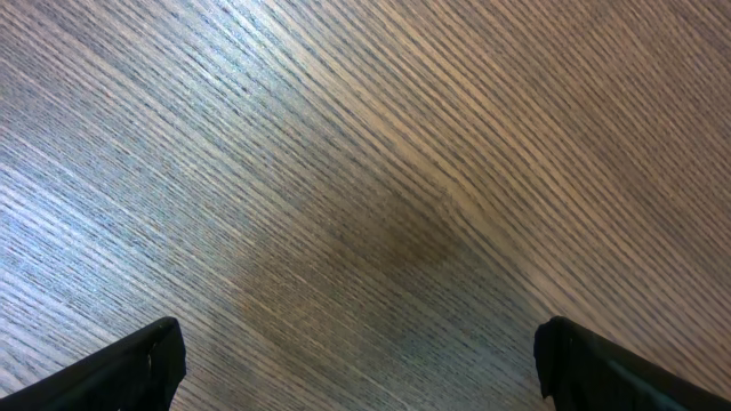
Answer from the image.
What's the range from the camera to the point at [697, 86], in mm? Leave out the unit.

124

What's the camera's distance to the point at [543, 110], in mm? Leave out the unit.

121

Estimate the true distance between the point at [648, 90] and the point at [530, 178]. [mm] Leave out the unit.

49

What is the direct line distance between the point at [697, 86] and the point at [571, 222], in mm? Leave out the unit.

62

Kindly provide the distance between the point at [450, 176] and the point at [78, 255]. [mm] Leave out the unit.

120

